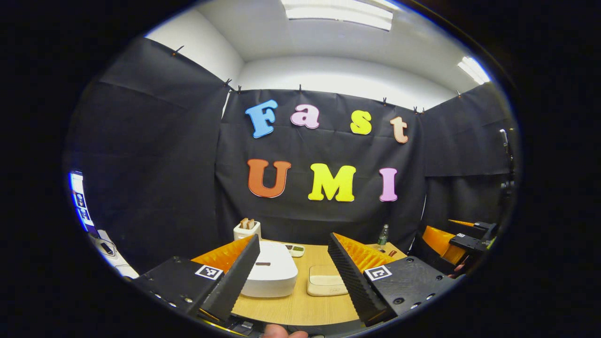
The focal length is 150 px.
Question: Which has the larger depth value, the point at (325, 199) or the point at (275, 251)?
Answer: Measured from the camera, the farther of the point at (325, 199) and the point at (275, 251) is the point at (325, 199).

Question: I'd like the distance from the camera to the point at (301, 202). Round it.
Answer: Looking through the camera, the point at (301, 202) is about 101 centimetres away.

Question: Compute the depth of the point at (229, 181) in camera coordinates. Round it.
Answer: As far as I can tell, the point at (229, 181) is 97 centimetres from the camera.

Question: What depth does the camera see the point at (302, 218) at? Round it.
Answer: The estimated depth of the point at (302, 218) from the camera is 98 centimetres.

